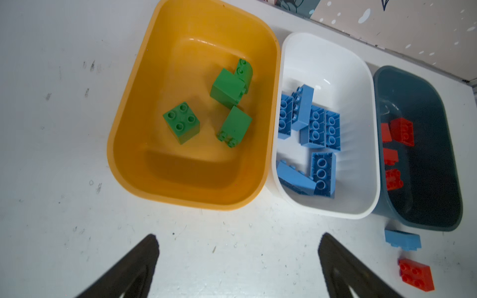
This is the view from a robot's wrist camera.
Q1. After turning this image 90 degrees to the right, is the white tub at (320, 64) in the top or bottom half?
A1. bottom

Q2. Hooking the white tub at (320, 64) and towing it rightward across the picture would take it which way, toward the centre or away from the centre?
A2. away from the centre

